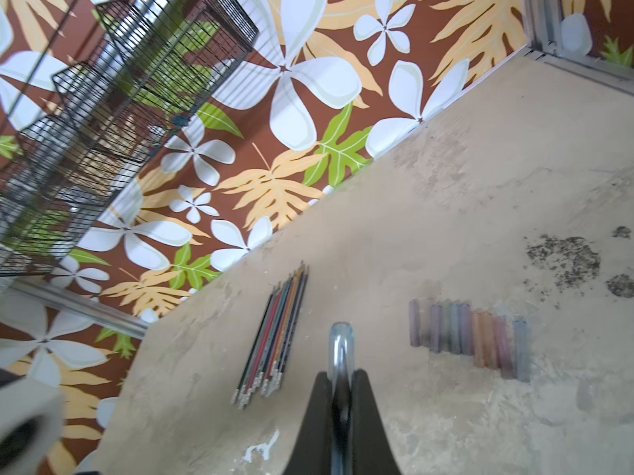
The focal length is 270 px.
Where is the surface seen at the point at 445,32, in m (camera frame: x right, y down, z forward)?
(0.219, -0.322, 0.433)

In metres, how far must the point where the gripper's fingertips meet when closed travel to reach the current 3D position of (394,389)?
0.219

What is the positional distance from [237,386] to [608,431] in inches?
17.34

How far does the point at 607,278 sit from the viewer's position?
0.205 m

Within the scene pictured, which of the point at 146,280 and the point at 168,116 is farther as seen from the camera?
the point at 146,280

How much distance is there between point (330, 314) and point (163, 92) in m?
0.440

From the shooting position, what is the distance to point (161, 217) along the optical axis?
2.119 feet

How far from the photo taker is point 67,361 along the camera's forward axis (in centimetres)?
73.9

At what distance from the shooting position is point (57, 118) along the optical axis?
18.20 inches

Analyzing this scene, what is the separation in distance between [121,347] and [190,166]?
613 mm

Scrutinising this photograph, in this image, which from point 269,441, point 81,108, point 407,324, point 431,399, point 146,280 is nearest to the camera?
point 431,399

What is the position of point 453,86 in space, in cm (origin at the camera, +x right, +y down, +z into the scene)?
(25.9, -26.6, 48.5)

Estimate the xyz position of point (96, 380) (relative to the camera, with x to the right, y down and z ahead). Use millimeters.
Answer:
(-587, 359, 763)

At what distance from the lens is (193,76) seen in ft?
1.493

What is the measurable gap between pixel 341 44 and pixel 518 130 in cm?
30.0

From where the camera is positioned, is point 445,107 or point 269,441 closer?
point 269,441

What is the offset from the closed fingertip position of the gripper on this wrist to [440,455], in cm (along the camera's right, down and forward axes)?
(9.9, 12.5, 12.8)

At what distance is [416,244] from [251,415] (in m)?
0.325

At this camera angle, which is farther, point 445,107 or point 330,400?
point 445,107

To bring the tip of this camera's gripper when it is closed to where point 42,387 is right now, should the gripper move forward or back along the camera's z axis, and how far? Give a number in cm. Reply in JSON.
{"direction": "forward", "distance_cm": 3.3}

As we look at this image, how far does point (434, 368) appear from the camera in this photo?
0.261 meters

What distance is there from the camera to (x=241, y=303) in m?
0.574

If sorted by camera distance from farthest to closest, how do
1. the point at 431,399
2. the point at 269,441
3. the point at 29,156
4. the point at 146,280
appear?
the point at 146,280
the point at 29,156
the point at 269,441
the point at 431,399

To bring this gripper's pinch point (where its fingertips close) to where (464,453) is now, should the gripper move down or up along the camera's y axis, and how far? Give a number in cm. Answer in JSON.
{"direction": "down", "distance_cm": 11.7}

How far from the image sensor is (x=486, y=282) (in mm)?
269

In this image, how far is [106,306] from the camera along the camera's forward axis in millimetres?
838

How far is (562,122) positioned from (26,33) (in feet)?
2.425
